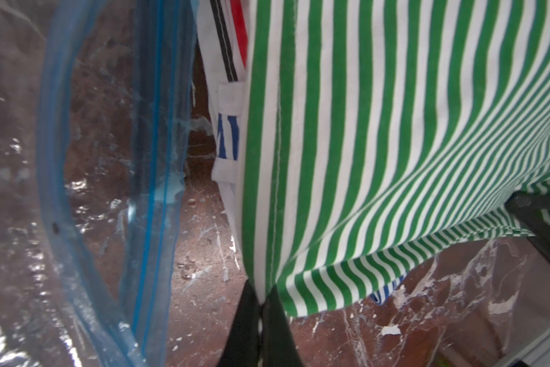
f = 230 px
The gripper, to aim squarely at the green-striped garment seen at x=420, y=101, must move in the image up.
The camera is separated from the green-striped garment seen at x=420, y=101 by 10.8 centimeters.
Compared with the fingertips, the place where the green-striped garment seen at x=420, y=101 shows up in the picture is higher.
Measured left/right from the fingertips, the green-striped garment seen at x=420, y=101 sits 7.5 centimeters to the right.
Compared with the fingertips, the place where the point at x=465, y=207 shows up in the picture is higher.
